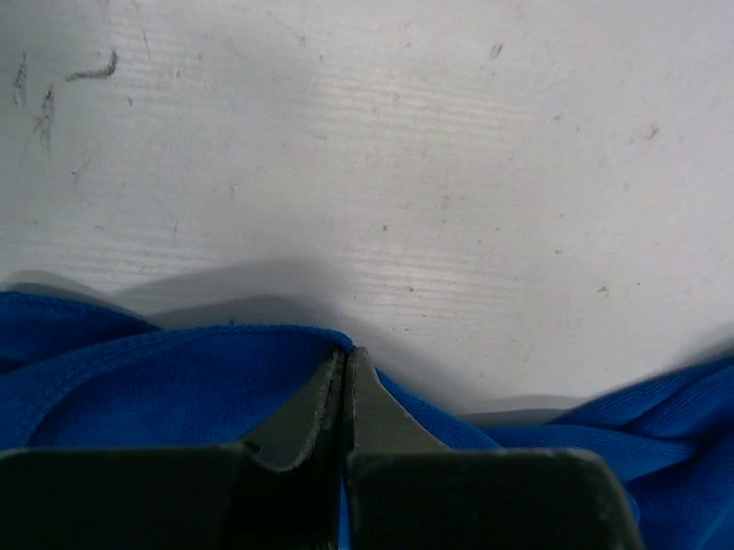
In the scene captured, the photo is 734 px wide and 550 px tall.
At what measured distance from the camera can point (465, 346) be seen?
0.193 m

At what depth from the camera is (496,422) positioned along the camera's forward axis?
8.36 inches

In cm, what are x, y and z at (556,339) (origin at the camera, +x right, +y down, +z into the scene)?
(8.3, 2.8, 20.2)

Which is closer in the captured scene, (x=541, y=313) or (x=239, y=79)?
(x=239, y=79)

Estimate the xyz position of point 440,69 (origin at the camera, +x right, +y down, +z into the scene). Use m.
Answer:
(0.022, -0.071, 0.150)

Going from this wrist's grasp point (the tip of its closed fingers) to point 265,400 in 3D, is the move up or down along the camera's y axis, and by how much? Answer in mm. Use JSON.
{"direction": "down", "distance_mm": 21}

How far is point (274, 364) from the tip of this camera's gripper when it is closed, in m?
0.033

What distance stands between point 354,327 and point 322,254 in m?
0.033

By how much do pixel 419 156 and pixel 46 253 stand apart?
12.9 cm

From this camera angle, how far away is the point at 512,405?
0.690 ft

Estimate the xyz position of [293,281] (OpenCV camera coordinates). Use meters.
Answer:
(-0.030, 0.001, 0.165)

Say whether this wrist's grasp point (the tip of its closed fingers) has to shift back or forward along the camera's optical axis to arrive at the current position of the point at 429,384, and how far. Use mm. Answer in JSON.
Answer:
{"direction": "forward", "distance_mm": 48}

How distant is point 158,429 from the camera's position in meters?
0.158

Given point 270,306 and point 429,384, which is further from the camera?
point 429,384

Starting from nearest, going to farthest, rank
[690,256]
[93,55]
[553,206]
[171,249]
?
1. [93,55]
2. [171,249]
3. [553,206]
4. [690,256]

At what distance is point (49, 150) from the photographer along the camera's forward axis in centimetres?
13.4

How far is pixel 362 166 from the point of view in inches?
6.14

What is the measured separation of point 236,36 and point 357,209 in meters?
0.066

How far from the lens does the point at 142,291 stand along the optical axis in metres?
0.155

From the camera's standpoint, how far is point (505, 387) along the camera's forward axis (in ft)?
0.674

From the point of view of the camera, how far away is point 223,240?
0.508ft

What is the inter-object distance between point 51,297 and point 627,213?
0.722 ft

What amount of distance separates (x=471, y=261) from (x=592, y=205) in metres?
0.055

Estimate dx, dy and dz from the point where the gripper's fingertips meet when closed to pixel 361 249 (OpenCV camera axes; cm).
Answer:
(0.3, -3.5, 1.9)

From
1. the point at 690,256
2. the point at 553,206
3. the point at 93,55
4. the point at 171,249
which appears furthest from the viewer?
the point at 690,256

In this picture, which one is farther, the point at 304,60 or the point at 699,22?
the point at 699,22

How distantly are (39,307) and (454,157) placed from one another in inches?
5.87
